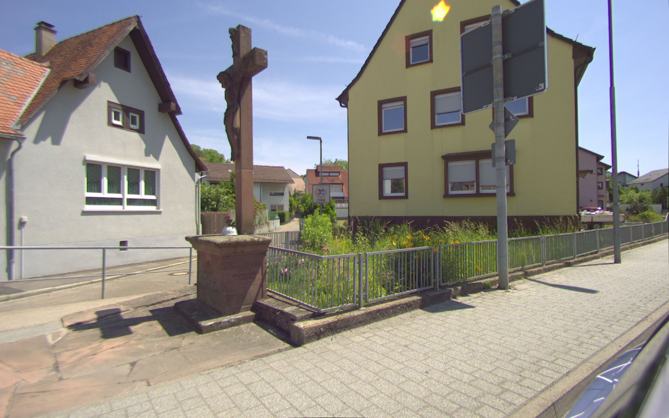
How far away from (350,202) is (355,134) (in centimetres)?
315

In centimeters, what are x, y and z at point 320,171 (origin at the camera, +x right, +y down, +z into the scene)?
(-219, -728, 7918)

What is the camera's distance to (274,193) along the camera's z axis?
58.7 m

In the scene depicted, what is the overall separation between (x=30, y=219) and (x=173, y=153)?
5872mm

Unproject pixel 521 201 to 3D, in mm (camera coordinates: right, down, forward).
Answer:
(7245, -142, 13102)

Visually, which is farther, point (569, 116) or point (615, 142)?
point (569, 116)

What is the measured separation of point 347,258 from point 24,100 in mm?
11536

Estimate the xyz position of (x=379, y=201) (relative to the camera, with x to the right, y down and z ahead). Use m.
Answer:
(2.31, -0.15, 15.94)

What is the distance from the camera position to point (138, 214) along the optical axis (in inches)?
540

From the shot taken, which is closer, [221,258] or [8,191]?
[8,191]

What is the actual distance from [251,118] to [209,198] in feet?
76.0

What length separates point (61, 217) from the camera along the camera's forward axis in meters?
11.3

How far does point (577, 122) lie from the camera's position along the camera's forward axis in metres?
12.3

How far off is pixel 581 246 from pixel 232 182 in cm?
2882

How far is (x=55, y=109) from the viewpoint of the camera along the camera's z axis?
445 inches

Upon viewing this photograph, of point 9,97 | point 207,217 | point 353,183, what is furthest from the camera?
point 207,217

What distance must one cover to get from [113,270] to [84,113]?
535 centimetres

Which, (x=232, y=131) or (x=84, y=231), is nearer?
(x=232, y=131)

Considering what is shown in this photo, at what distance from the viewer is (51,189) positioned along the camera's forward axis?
11.1 meters

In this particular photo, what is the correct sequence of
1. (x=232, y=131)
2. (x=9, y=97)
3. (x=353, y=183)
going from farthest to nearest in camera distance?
(x=353, y=183), (x=9, y=97), (x=232, y=131)

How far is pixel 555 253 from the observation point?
8.01m

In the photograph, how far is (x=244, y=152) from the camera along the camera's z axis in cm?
483

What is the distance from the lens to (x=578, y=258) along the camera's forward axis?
863 centimetres
